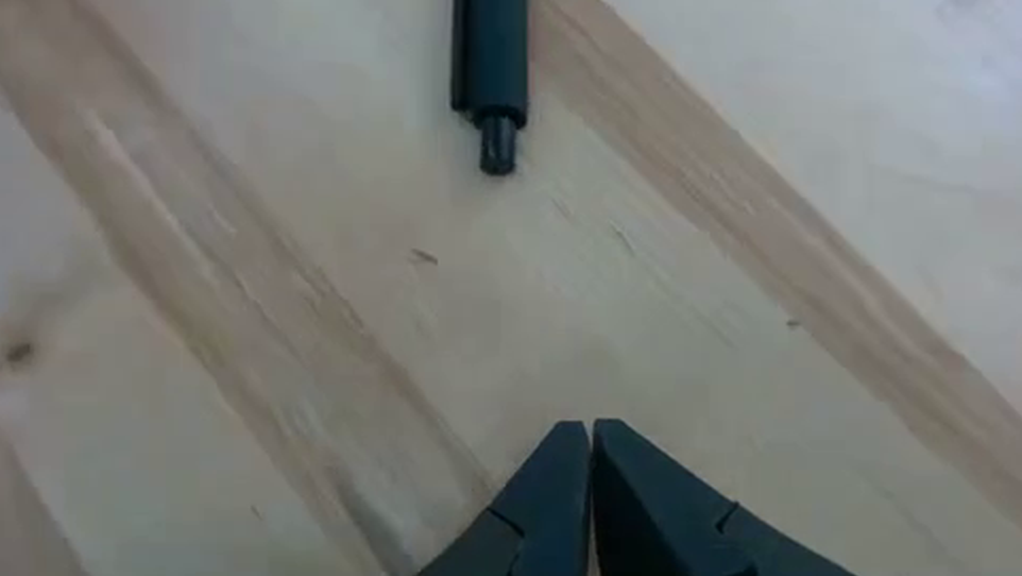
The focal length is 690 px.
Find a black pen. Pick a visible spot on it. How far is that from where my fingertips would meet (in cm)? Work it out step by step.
Where the fingertips would meet: at (602, 458), depth ≈ 10.9 cm
Black pen: at (489, 58), depth ≈ 12.0 cm
Ahead = object depth − fingertip depth = 12.0 − 10.9 = 1.1 cm
Right of the fingertips ≈ -1.8 cm
Down from the fingertips ≈ -6.8 cm
Distance = √(ahead² + right² + down²) = √(1.1² + (-1.8)² + (-6.8)²) = 7.1 cm
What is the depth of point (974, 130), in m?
0.123
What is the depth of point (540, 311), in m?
0.118
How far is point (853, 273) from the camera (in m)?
0.118
